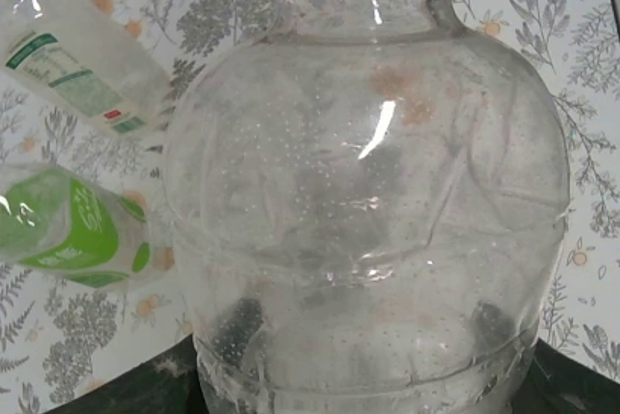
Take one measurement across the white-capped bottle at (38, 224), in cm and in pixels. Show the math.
Physical size ~ 6.1 cm
Edge pixels: (28, 266), (54, 166)
Size in the image = sqrt((54 - 28)**2 + (266 - 166)**2) = 103 px
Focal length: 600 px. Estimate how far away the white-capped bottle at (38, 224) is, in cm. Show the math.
Depth = focal length * physical size / size in the image = 600 * 6.1 / 103 = 35.5 cm
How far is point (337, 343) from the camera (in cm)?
7.0
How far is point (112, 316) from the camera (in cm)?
43.9
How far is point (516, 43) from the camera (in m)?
0.40
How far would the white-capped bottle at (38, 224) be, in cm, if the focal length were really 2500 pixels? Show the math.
Depth = focal length * physical size / size in the image = 2500 * 6.1 / 103 = 148.1 cm
